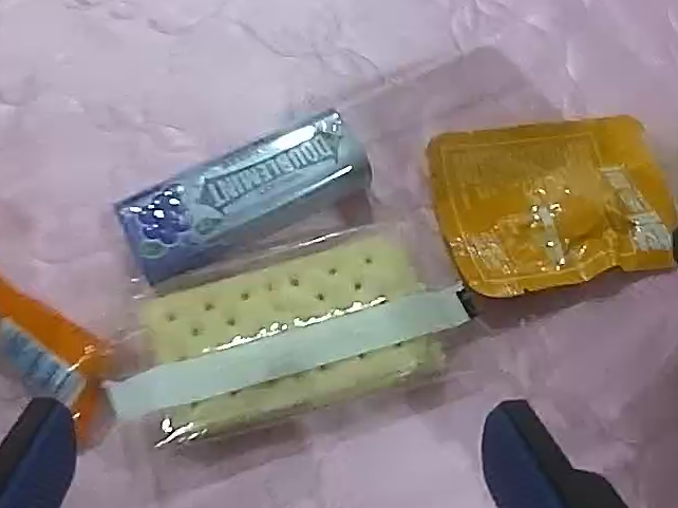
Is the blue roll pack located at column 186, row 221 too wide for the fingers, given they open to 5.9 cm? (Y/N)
N.
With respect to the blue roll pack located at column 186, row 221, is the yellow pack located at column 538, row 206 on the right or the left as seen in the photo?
Right.
